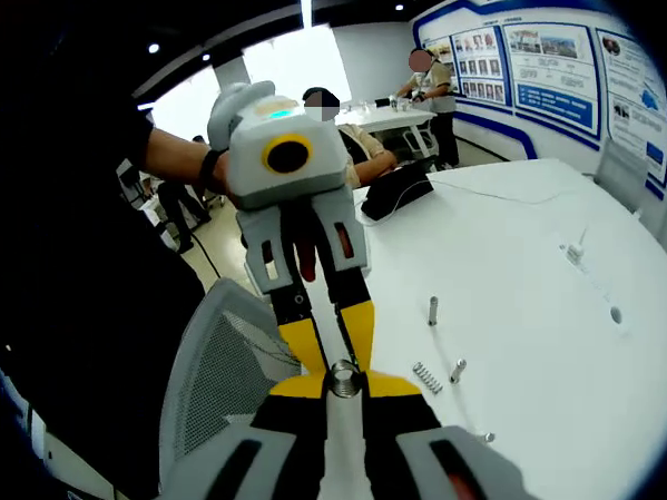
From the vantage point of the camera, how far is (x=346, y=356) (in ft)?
1.077

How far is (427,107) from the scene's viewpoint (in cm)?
193.1

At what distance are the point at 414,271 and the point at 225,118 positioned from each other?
0.400 meters

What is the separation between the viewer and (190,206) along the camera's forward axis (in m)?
2.849

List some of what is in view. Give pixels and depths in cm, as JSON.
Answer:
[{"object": "loose spring", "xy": [428, 376], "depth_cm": 26.7}]

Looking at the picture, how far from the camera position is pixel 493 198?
0.537 m

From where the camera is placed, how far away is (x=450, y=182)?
2.163ft

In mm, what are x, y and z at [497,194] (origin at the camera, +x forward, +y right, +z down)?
(551, 474, -171)

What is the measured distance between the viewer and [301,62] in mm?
3213

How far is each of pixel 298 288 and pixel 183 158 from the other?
238mm

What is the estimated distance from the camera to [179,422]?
171 mm

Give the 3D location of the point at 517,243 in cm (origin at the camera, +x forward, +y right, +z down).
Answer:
(39.4, 39.6, -2.0)

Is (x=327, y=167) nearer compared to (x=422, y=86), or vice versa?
(x=327, y=167)

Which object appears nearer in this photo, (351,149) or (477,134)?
(351,149)

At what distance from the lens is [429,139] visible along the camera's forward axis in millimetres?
2084

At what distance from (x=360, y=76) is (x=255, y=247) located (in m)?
4.647

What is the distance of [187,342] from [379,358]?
269mm

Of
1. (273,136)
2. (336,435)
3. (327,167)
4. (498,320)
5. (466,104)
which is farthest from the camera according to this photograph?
(466,104)
